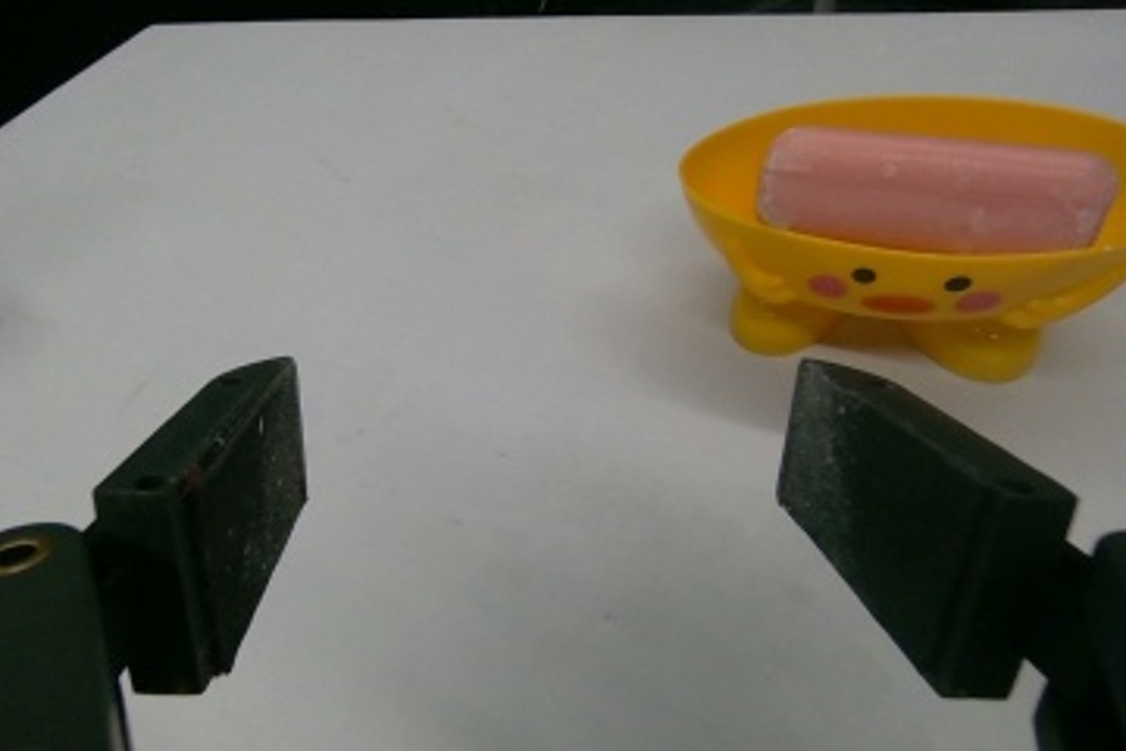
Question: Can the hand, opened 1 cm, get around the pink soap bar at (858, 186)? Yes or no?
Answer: no

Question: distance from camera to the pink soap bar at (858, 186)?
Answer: 17.0 cm

